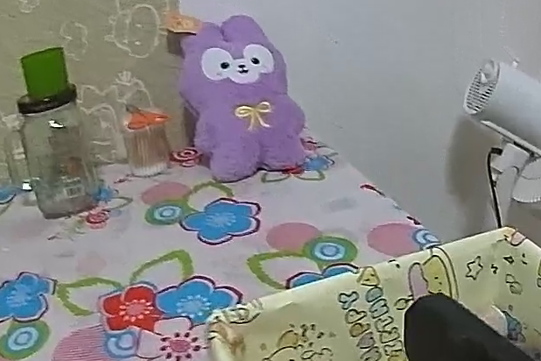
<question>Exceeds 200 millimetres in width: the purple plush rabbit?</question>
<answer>No.</answer>
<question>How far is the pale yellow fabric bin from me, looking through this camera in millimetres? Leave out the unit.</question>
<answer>285</answer>
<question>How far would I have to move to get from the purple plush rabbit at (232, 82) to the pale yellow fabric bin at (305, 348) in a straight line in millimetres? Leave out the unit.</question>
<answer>420</answer>
